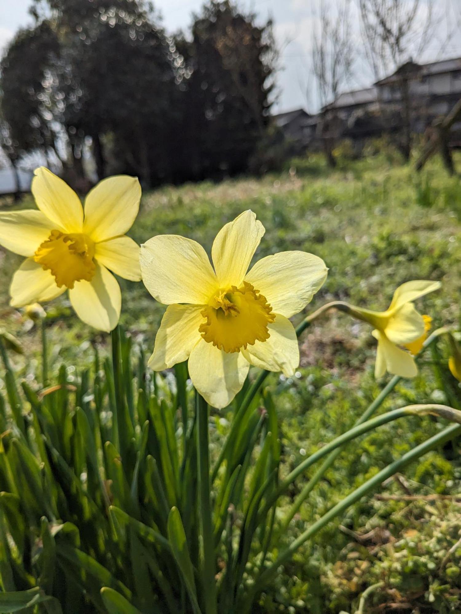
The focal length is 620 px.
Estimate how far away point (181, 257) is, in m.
0.262
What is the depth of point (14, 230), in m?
0.299
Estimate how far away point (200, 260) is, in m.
0.266
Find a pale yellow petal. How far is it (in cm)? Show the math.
Pixel: (288, 280)
Edge pixels: (245, 280), (326, 274)
Apparent size = √((326 − 245)² + (280 − 274)²) = 81 px
Real size ≈ 3.5 cm
Depth = focal length × real size / apparent size = 620 × 3.5 / 81 = 26.8 cm
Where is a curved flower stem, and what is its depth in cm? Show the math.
Pixel: (360, 421)
Edge pixels: (281, 530), (437, 329)
Apparent size = √((437 − 281)² + (530 − 329)²) = 254 px
Real size ≈ 14.6 cm
Depth = focal length × real size / apparent size = 620 × 14.6 / 254 = 35.6 cm
